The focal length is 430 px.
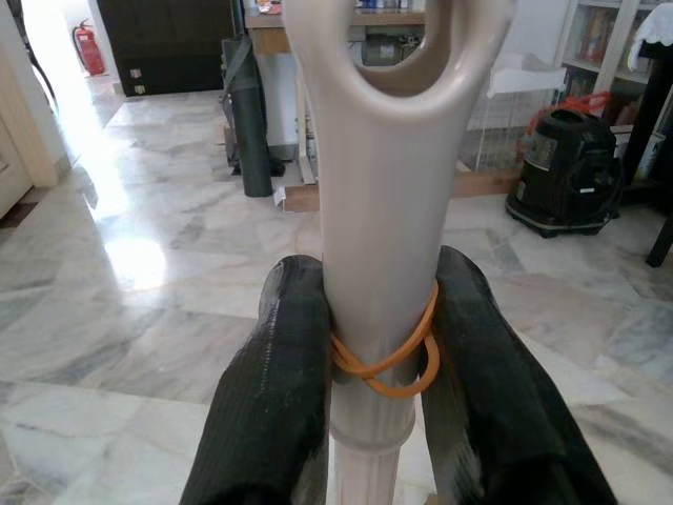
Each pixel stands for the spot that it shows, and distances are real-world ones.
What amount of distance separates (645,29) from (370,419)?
5.991 feet

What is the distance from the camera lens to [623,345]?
3.739 ft

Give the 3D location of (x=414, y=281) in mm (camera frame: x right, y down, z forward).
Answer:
(12, 5, 72)

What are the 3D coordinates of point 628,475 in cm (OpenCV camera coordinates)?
(57.7, 45.0, 86.6)

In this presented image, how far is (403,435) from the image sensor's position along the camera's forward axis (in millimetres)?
117

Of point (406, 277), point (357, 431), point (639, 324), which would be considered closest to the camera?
point (406, 277)

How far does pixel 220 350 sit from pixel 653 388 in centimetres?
107.4

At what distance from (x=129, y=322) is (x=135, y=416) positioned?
34.0cm

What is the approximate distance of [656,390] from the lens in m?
1.020

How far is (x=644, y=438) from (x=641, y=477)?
95 millimetres

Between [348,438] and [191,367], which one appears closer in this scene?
[348,438]

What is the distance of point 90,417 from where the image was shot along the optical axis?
3.209ft

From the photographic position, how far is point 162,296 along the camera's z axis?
52.69 inches

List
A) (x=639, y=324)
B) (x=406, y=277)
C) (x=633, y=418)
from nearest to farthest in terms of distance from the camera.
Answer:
(x=406, y=277) < (x=633, y=418) < (x=639, y=324)

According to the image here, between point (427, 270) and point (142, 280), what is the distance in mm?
1492

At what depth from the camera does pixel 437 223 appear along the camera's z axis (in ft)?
0.248

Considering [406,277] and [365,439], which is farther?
[365,439]

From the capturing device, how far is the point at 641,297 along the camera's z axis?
130.2 centimetres

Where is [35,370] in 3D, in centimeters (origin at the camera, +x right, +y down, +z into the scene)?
(-77.7, 30.5, 109.2)

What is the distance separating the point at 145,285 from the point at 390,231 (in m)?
1.464

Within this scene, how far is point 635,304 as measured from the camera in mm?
1275

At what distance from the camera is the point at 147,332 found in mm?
1204
